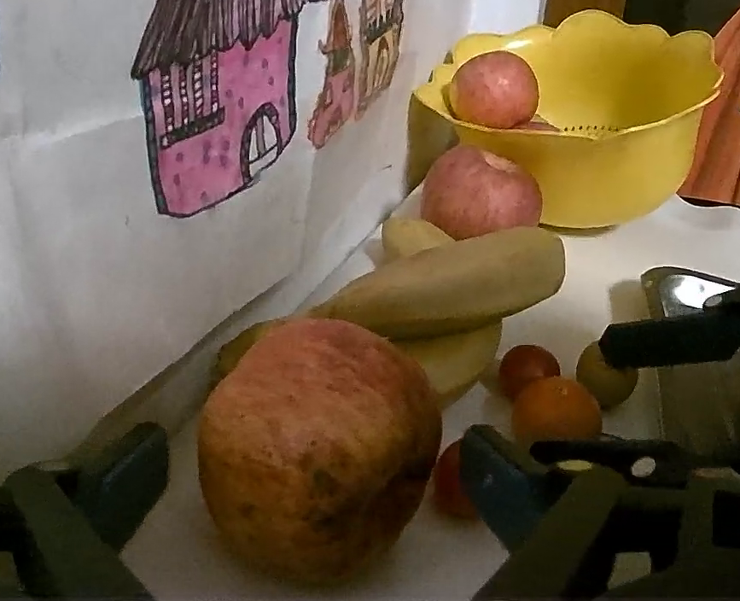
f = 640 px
camera range to point (x=288, y=548): 134 mm
less depth (point (x=304, y=88) vs point (x=637, y=86)): point (x=304, y=88)
point (x=375, y=290) camera distance: 209 mm
camera proximity point (x=135, y=481) vs point (x=240, y=287): point (x=135, y=481)
